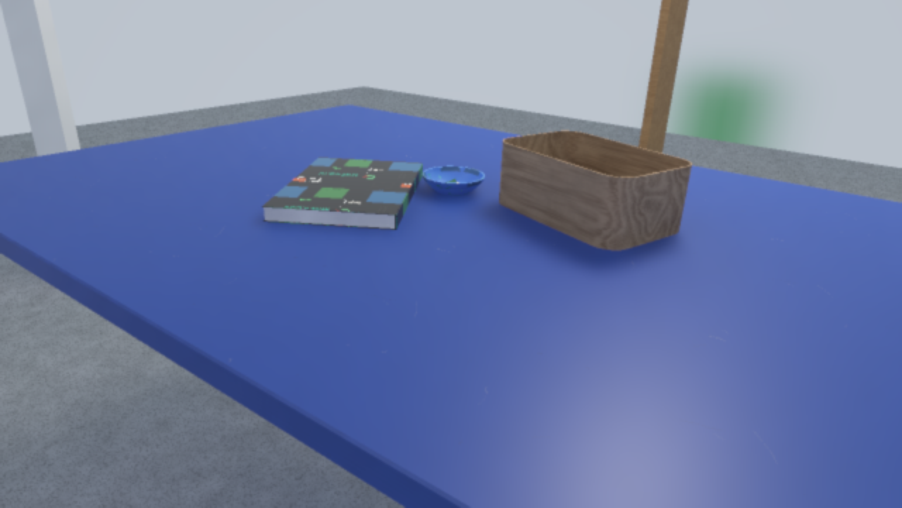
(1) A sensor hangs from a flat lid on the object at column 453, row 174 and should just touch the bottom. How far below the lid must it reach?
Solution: 0.020 m
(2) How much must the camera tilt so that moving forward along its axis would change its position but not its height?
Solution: 23°
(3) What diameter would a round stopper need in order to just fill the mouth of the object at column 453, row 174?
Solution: 0.085 m
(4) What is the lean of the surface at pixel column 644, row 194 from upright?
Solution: 0°
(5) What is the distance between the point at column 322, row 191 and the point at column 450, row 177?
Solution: 0.205 m
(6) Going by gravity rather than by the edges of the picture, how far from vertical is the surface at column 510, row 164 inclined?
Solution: 0°
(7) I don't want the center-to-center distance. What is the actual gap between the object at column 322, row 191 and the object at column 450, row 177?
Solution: 0.009 m
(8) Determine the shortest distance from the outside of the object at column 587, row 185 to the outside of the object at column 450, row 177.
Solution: 0.030 m
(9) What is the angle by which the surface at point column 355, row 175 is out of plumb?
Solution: 90°
